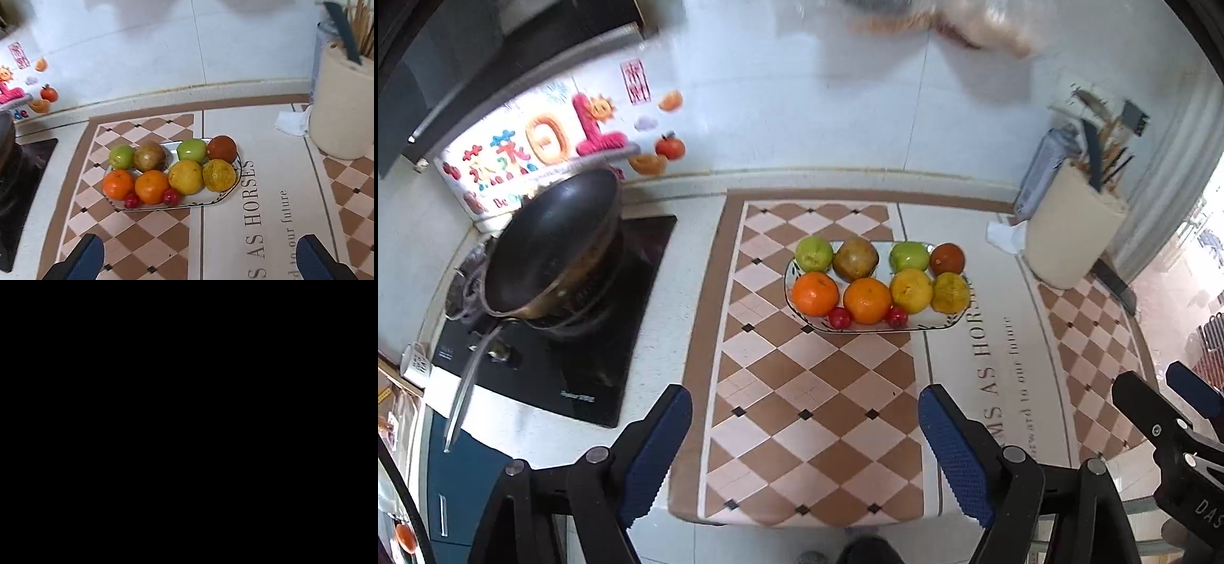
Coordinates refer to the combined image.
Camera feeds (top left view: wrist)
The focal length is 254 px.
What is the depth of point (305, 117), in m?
0.516
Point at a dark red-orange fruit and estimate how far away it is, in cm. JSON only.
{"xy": [223, 148], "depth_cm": 45.4}
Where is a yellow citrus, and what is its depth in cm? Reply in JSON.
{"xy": [186, 176], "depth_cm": 42.9}
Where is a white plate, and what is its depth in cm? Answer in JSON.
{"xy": [229, 192], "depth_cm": 46.8}
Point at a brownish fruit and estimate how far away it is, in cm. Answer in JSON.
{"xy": [150, 156], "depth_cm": 47.2}
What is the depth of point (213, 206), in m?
0.457
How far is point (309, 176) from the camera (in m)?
0.463
